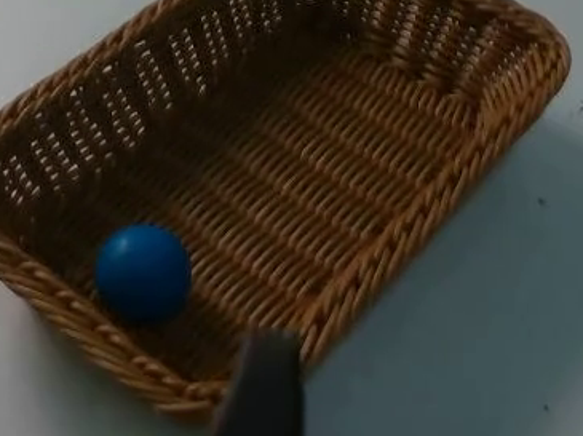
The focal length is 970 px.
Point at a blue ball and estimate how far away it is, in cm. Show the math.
Position in the image: (142, 265)
Opposite edges: (142, 225), (142, 323)
Apparent size = 323 - 225 = 98 px
Physical size: about 4.4 cm
Distance from the camera = focal length * physical size / apparent size = 970 * 4.4 / 98 = 43.6 cm
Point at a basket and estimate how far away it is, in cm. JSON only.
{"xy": [302, 109], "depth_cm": 55.4}
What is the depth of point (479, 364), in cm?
45.7
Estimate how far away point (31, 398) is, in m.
0.444
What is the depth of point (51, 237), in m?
0.493
